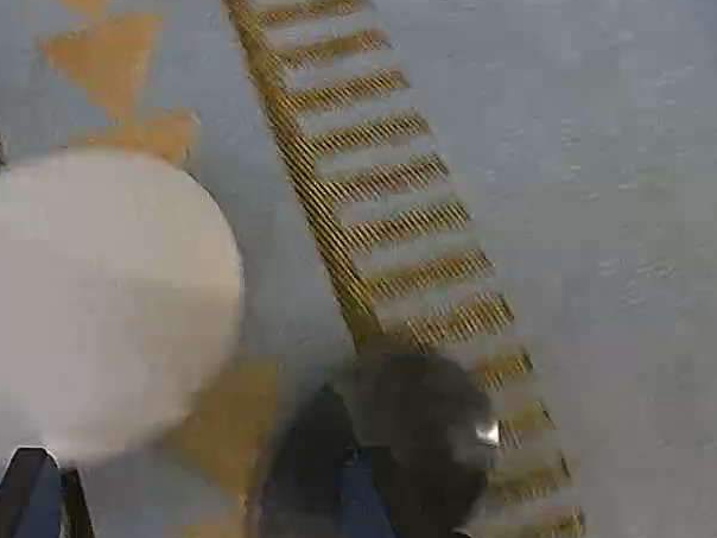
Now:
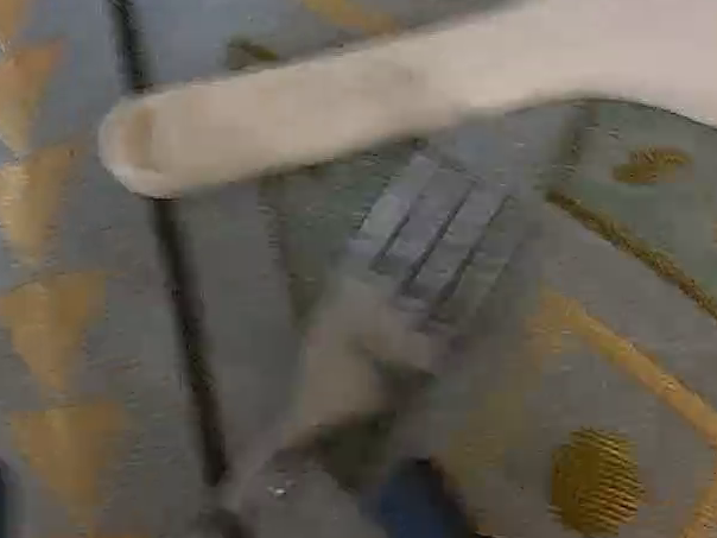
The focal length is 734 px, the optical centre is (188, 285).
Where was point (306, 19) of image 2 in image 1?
out of view
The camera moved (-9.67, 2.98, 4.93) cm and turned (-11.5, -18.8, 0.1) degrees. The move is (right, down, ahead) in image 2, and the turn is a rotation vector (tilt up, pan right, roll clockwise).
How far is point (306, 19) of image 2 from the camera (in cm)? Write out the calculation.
Match in image 1: out of view, so can't triangulate
Estimated depth: about 13.3 cm
